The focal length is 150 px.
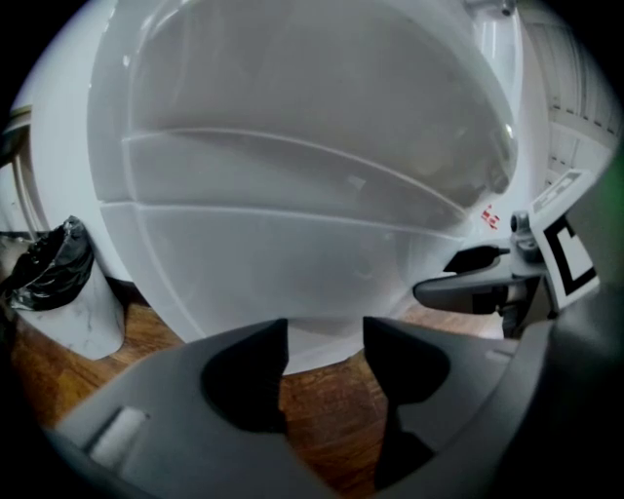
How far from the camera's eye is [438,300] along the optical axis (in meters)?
0.099

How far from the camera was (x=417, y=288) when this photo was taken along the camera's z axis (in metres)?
0.123
